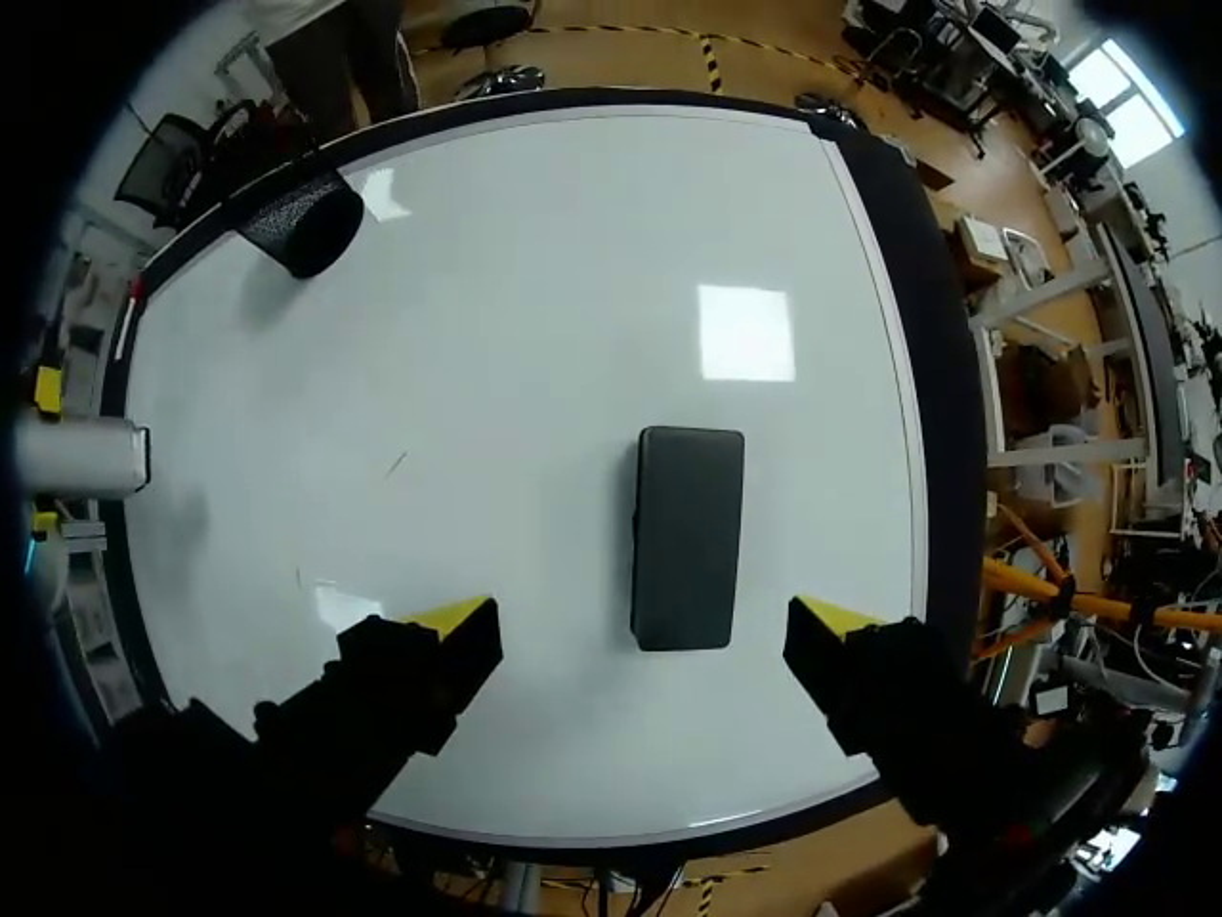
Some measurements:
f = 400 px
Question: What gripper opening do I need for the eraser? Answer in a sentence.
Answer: I'd estimate 4.7 centimeters.

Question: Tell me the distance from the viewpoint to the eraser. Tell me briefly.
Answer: Looks like 17.7 centimeters.

